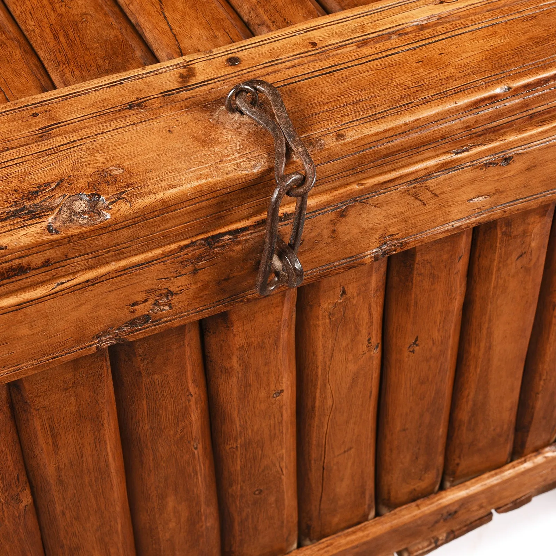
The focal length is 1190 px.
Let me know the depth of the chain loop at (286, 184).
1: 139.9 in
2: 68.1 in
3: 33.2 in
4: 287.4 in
3: 33.2 in

